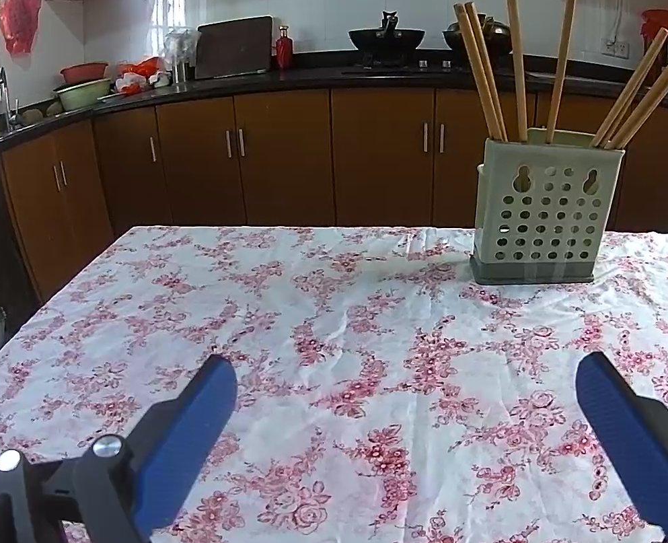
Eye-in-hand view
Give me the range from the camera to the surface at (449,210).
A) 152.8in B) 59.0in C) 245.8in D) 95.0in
B
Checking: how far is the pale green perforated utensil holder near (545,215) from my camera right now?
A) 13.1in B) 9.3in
A
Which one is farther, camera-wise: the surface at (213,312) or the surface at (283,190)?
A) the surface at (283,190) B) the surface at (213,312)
A
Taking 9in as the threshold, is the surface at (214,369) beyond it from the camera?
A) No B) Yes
A
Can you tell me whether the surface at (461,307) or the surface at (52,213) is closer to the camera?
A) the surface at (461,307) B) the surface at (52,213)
A
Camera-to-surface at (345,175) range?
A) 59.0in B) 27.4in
A
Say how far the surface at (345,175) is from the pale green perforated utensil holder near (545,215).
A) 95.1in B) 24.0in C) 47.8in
C
